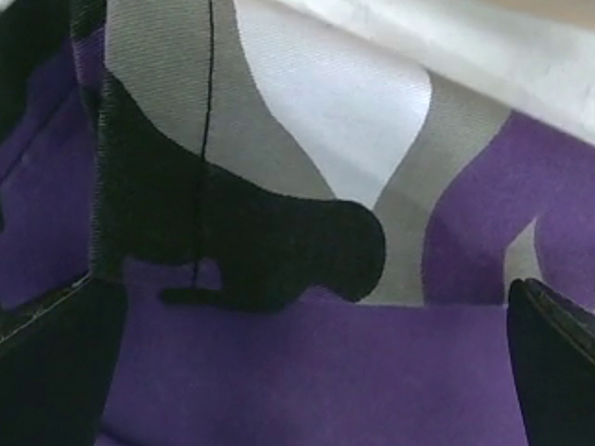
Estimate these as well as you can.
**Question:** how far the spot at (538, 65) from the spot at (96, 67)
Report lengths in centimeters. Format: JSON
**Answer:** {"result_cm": 9.6}

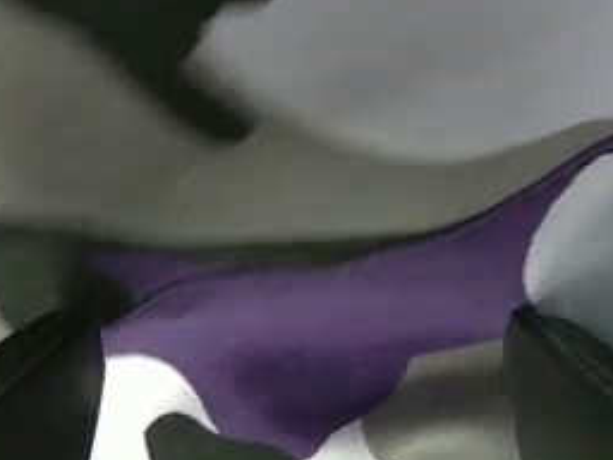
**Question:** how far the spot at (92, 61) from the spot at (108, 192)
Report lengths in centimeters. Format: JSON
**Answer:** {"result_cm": 2.0}

